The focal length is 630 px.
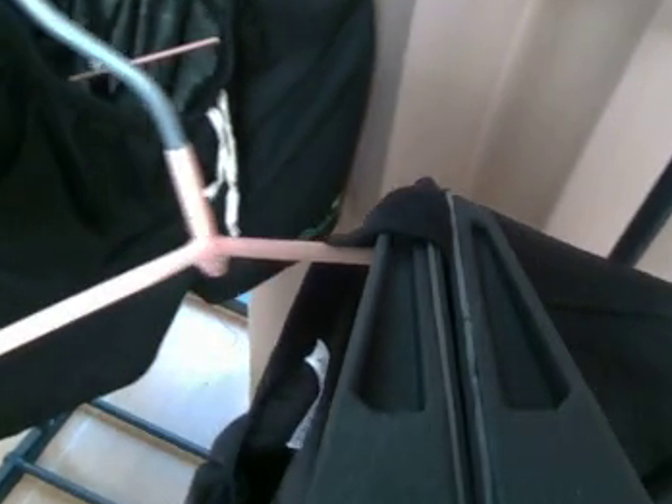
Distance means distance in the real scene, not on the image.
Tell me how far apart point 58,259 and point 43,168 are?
0.132 meters

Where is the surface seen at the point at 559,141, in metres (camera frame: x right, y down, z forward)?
(0.247, -0.122, 0.671)

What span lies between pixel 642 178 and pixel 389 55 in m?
0.312

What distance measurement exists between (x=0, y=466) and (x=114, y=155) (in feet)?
3.203

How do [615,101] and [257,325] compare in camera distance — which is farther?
[257,325]

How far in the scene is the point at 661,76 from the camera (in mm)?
563

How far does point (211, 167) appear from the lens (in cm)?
57.8

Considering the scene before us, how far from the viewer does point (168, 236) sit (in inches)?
25.63

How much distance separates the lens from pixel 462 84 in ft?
2.325

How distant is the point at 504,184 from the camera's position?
0.781 metres

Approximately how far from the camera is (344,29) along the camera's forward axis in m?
0.575

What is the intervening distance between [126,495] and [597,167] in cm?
107.6

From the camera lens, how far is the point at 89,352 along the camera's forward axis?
73.7 centimetres

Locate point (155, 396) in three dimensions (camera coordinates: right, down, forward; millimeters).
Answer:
(-390, 315, 1402)

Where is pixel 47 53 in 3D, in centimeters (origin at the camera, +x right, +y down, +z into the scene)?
(-20.5, -14.3, 46.1)

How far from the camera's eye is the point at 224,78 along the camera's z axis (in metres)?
0.539

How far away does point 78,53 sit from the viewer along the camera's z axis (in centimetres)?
50.1

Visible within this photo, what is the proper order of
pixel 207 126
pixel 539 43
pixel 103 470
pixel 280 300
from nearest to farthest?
pixel 207 126 → pixel 539 43 → pixel 280 300 → pixel 103 470

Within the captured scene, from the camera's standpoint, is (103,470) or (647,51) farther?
(103,470)

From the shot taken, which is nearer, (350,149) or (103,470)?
(350,149)

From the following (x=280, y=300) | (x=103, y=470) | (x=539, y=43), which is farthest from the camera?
(x=103, y=470)

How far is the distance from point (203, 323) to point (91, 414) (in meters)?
0.318

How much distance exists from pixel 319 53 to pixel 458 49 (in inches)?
6.96
